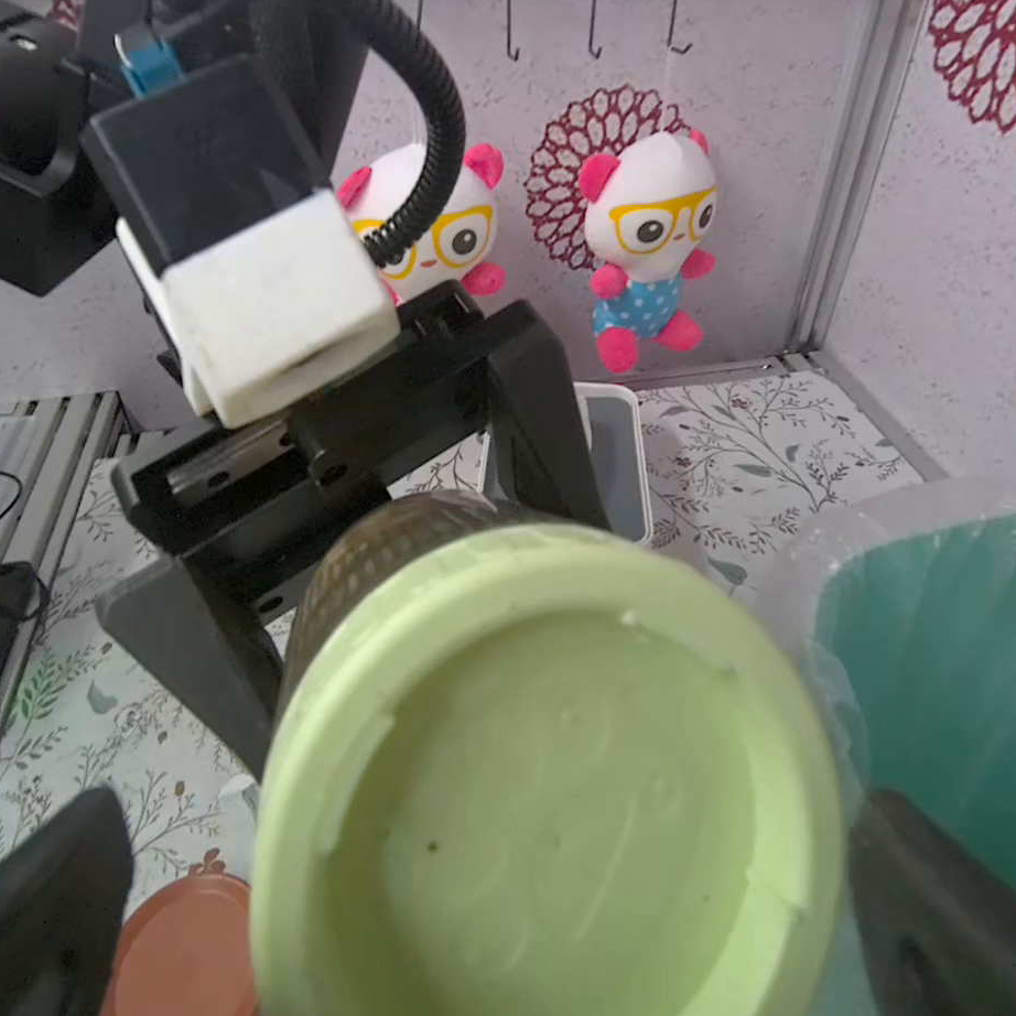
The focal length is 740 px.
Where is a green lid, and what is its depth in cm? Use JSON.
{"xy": [548, 873], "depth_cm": 9.0}
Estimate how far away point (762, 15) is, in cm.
63.8
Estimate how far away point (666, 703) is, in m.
0.092
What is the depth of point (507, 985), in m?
0.090
